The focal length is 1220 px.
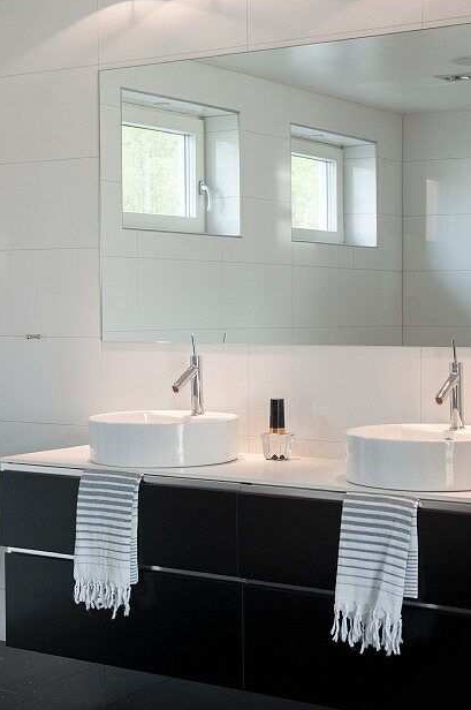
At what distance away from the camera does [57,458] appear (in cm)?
381

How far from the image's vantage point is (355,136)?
3.60 metres

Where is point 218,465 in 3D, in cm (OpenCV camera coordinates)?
(-5, 33, 360)

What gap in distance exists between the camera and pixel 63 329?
14.0 feet

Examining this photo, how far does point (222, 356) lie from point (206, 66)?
926 millimetres

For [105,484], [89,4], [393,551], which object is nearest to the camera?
[393,551]

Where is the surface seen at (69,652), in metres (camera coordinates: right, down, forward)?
(-0.50, 0.91, 3.70)

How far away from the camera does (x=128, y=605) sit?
352 centimetres

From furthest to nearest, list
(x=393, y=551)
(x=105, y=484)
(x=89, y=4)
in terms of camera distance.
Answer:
(x=89, y=4) > (x=105, y=484) > (x=393, y=551)

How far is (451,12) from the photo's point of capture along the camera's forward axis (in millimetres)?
3412

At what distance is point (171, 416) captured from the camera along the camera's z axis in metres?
3.96

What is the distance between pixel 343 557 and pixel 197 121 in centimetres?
157

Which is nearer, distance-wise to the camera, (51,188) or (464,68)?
(464,68)

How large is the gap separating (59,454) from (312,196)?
115cm

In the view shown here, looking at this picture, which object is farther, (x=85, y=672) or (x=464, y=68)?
(x=85, y=672)

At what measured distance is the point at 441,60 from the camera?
3.43 m

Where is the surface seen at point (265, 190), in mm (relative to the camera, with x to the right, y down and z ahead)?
(93, -508, 3774)

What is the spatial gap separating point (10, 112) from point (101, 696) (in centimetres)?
206

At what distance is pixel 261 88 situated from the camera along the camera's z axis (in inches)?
148

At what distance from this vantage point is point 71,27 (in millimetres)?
4205

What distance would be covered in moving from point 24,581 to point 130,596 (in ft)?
1.42

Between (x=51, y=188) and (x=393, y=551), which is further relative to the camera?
(x=51, y=188)

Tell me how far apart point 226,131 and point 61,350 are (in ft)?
3.32
